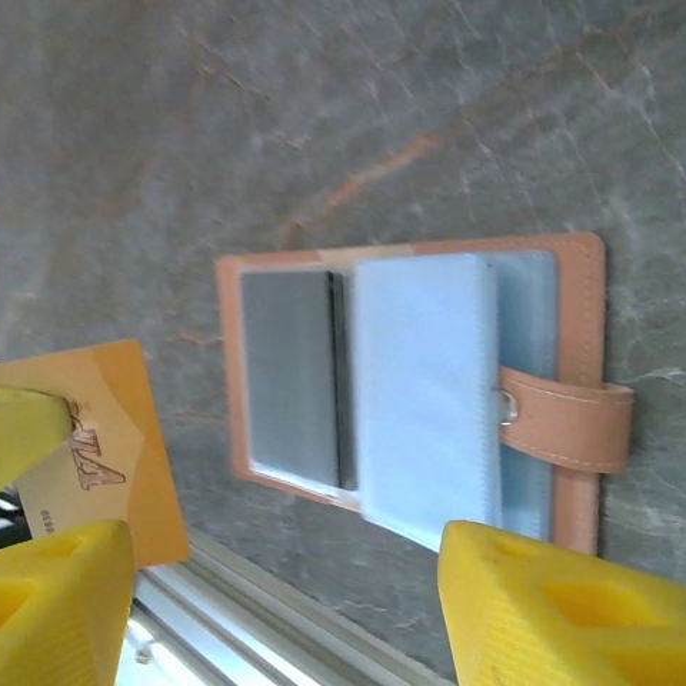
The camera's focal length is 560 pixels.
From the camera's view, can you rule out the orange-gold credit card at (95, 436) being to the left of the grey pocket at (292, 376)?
No
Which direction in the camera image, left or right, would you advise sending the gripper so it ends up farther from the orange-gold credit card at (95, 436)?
Right
